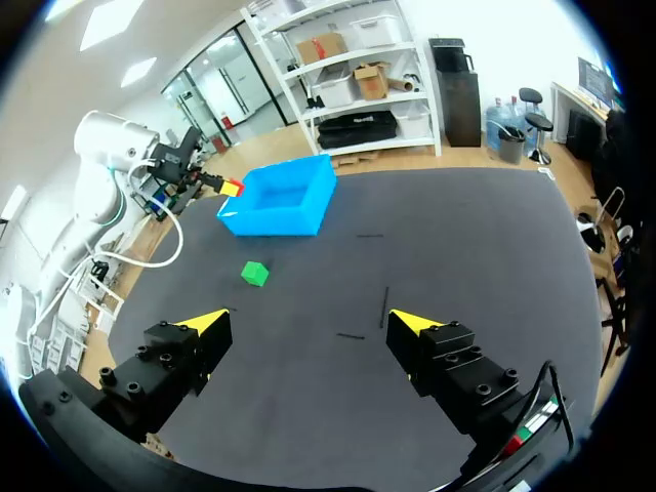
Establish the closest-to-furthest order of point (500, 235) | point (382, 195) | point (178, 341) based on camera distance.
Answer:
point (178, 341)
point (500, 235)
point (382, 195)

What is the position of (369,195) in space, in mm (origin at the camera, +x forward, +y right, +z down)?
(411, 103, -86)

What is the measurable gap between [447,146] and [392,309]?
75.03 inches

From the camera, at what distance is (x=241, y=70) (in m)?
2.749

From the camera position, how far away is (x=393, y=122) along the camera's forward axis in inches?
61.36

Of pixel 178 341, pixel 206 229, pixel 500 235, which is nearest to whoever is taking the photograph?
pixel 178 341

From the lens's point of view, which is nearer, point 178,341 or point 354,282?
point 178,341

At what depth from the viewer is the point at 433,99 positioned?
118.1cm

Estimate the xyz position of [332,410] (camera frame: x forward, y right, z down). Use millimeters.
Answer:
(194, 18, 199)

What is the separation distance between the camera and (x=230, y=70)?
274.8 cm

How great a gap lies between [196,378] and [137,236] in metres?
3.725

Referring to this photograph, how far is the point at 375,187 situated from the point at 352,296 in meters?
0.237

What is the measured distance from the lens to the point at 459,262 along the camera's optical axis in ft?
0.826

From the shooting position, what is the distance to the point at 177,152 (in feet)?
1.022

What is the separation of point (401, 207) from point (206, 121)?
4.643 m

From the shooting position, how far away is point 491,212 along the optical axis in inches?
10.73

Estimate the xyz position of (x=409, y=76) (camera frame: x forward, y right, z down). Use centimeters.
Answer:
(130.5, 77.2, -135.8)

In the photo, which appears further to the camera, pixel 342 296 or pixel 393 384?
pixel 342 296

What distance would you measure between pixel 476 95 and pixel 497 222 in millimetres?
1657

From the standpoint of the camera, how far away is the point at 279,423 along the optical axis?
19.7 centimetres

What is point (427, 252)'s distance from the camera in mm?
283

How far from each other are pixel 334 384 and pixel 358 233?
0.779 feet

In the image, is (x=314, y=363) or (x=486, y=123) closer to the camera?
(x=314, y=363)
